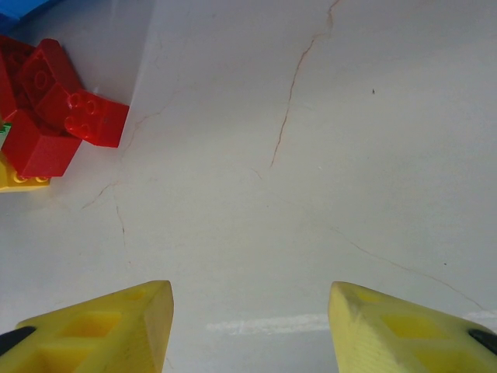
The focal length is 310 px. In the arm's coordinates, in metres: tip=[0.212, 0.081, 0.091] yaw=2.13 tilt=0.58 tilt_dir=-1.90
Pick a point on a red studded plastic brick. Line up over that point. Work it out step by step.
Red studded plastic brick: at (95, 120)
Going straight down, the gripper lands at: (307, 244)
Gap right in the image ~ -0.136 m
Gap up in the image ~ 0.075 m
Image right, in the arm's axes = (cos(yaw), sin(yaw)) = (cos(2.13), sin(2.13)) = (-0.531, 0.848)
Image up, in the arm's axes = (-sin(yaw), cos(yaw)) = (-0.848, -0.531)
Move = gap right * image right + gap up * image up = -0.136 * (-0.531, 0.848) + 0.075 * (-0.848, -0.531) = (0.009, -0.155) m
Target = tip + move = (0.212, 0.081) + (0.009, -0.155) = (0.221, -0.074) m
Length of the move = sqrt(0.009**2 + (-0.155)**2) = 0.155 m
Already lined up (within 0.02 m)? 0.155 >= 0.02, so no
